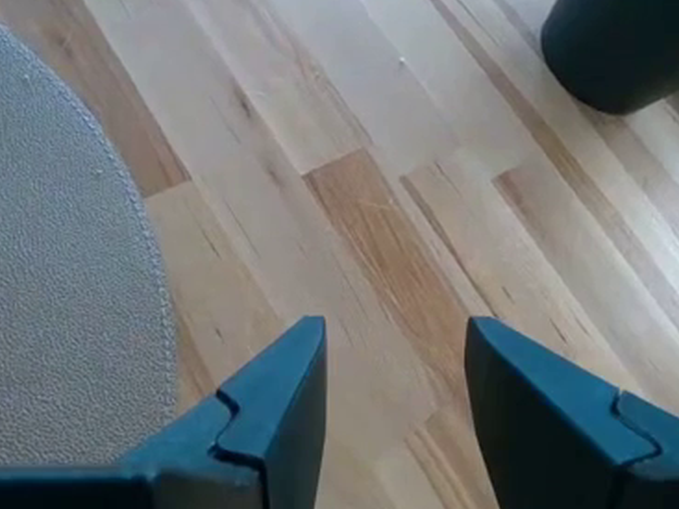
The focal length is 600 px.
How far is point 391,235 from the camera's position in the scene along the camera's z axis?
0.909 ft

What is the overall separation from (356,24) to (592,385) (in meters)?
0.283

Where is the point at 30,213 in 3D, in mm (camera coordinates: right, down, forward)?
(-120, -16, 234)

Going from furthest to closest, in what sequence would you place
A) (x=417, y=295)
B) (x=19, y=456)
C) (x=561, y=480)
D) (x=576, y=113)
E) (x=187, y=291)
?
(x=576, y=113)
(x=417, y=295)
(x=187, y=291)
(x=19, y=456)
(x=561, y=480)

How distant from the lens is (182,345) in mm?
232

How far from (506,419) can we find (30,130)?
0.232 meters

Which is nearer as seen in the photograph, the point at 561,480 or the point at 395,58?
the point at 561,480

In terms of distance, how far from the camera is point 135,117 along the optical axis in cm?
26.3

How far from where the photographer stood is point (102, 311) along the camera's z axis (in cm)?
22.8

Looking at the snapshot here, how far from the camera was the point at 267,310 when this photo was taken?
0.810 feet

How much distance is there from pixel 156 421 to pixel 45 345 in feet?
0.159

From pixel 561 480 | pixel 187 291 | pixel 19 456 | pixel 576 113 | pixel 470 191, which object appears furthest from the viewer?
pixel 576 113

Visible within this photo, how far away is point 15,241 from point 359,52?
189 mm

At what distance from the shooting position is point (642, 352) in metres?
0.293

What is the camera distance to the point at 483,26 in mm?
349

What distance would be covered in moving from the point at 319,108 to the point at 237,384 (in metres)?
0.233

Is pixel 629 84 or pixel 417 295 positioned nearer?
pixel 417 295

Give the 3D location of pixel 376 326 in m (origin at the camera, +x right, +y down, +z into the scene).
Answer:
(0.016, 0.031, 0.258)

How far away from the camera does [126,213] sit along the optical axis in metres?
0.245

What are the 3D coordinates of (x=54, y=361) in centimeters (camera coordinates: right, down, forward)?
(-10.2, 3.8, 21.6)

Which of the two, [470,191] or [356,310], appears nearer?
[356,310]

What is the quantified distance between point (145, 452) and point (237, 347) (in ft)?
0.581

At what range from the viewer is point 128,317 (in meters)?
0.229
